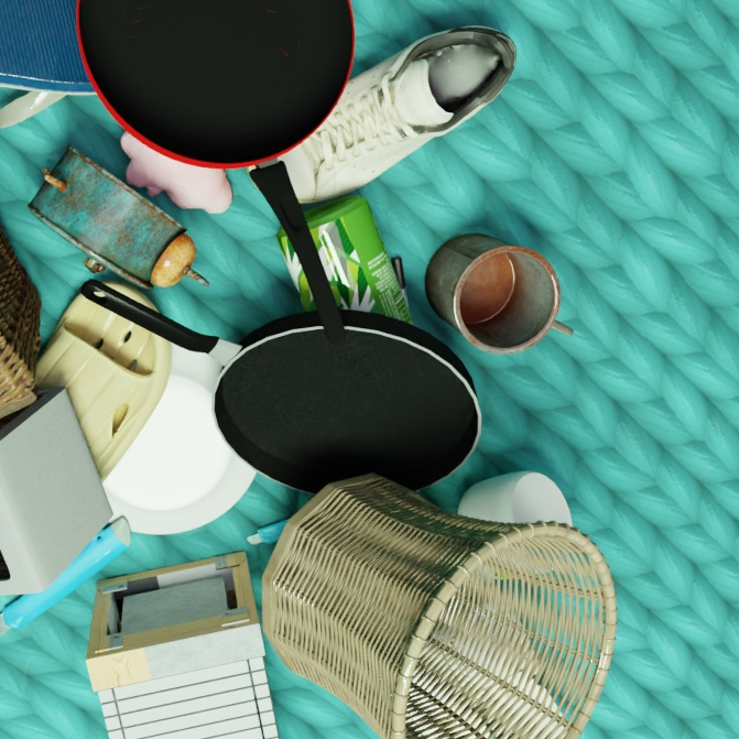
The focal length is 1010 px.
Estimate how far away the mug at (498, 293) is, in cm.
87.0
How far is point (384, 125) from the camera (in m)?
0.776
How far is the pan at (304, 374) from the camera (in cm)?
83.3
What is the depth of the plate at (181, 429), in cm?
91.3
